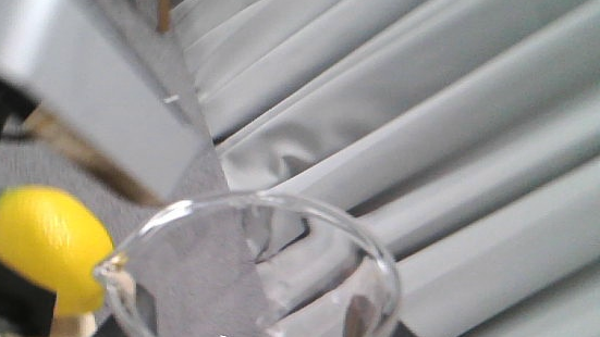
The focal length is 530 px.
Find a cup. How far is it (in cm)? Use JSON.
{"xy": [253, 300], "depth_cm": 12.3}
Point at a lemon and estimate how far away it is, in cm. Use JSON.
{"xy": [45, 235], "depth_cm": 31.2}
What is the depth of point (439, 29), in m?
0.68
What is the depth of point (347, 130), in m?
0.74
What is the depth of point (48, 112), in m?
0.11
